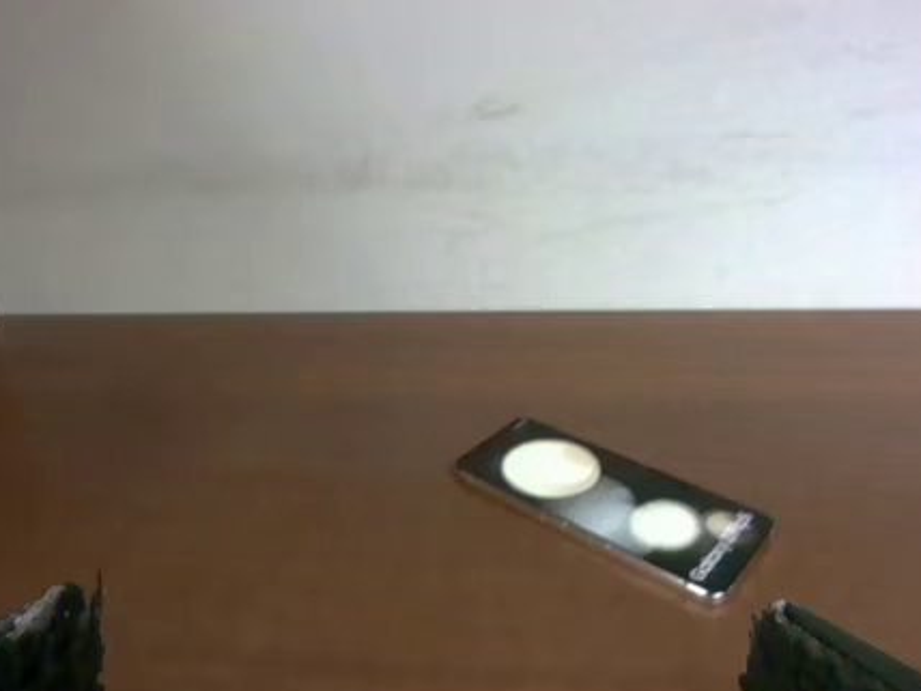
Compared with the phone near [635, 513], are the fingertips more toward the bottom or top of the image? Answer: bottom
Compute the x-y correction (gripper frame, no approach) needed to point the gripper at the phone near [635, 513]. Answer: 0.105 m right, 0.151 m down
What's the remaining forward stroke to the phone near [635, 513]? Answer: about 0.235 m
